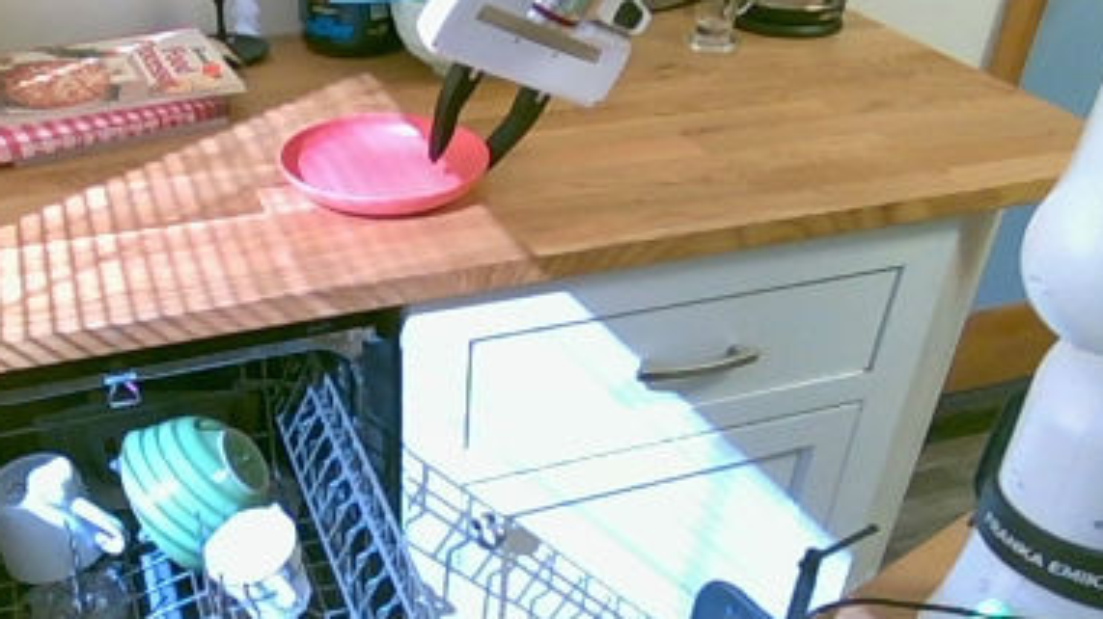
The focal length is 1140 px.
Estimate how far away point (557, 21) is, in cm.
95.6
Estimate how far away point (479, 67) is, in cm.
98.6
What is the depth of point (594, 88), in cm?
103.5
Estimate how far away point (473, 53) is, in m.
0.964
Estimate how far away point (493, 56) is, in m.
0.973
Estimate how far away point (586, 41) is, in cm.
100.0
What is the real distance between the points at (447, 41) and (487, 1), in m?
0.045
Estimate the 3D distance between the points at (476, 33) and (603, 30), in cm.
11.7
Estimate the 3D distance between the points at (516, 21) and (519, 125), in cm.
10.6
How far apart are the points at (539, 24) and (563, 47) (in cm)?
3.5
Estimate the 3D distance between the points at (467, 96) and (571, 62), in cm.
9.8
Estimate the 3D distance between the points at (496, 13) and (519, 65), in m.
0.056
